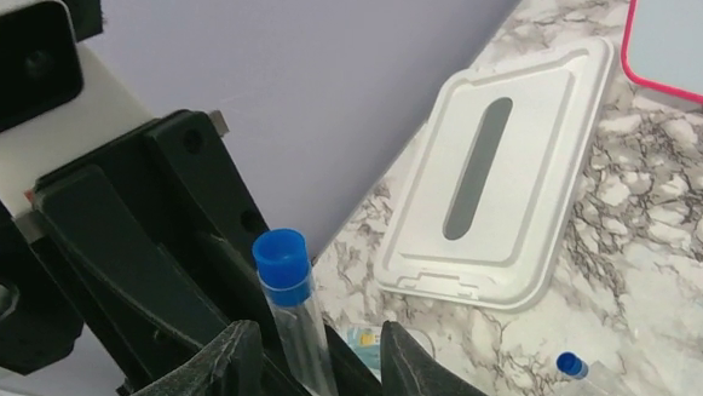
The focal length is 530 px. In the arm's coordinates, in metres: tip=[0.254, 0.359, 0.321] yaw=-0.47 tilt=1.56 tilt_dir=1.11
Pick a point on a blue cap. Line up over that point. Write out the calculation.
Blue cap: pixel (280, 246)
Where the gripper would land: (319, 331)
Gap right in the image ≈ 0.013 m (measured parallel to the ground, though from here the point appears left of the landing spot)
Gap up in the image ≈ 0.008 m
Image right, in the arm's axes = (cos(yaw), sin(yaw)) = (cos(-0.47), sin(-0.47)) = (0.892, -0.453)
Image up, in the arm's axes = (-sin(yaw), cos(yaw)) = (0.453, 0.892)
Move = gap right × image right + gap up × image up = 0.013 × (0.892, -0.453) + 0.008 × (0.453, 0.892) = (0.015, 0.001) m
Goal = tip + move = (0.254, 0.359) + (0.015, 0.001) = (0.269, 0.360) m
Distance to move = √(0.015² + 0.001²) = 0.015 m
Lined up before the move (within 0.02 m)? 0.015 < 0.02, so yes
